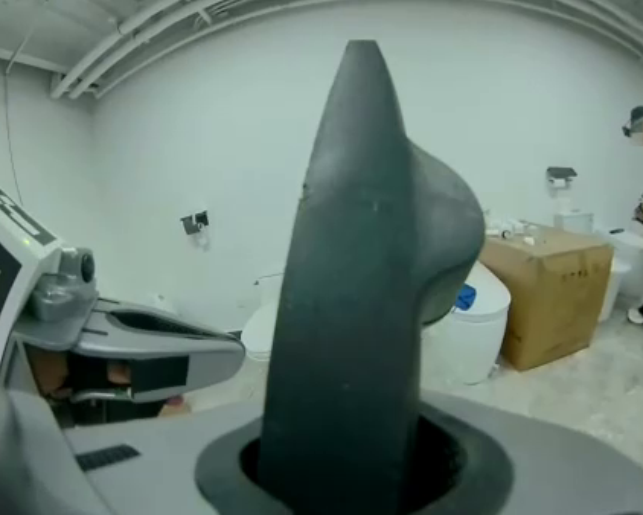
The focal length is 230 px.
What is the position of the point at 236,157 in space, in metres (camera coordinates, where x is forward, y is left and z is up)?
(1.538, 0.602, 0.693)

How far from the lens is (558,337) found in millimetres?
742

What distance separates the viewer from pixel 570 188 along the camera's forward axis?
117.5cm

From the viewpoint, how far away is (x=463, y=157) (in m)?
1.311

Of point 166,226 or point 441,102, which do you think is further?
point 166,226

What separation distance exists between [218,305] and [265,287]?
2.311 ft

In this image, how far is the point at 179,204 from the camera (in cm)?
166.5

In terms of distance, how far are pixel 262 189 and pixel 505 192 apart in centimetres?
173.9

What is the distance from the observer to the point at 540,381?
0.725 m

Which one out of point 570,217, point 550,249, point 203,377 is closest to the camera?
point 203,377

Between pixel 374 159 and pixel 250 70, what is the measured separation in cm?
189.9

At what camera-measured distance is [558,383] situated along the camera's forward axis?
65.8cm

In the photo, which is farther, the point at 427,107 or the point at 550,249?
the point at 427,107

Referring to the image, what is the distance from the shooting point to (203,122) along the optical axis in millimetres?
1497

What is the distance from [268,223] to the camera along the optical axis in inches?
64.26

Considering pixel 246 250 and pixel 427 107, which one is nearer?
pixel 427 107

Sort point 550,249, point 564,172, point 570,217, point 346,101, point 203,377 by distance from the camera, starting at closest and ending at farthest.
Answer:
1. point 346,101
2. point 203,377
3. point 550,249
4. point 570,217
5. point 564,172

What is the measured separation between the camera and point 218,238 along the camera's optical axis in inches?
66.91

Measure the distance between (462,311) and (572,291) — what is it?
1.964ft

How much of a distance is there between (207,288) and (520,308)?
2.112m

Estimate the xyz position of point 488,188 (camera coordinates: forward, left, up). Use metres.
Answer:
(1.330, -1.159, 0.512)

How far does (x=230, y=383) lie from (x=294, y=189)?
1.341 m

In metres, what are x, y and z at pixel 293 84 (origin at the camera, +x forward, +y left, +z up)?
(1.366, 0.224, 1.158)
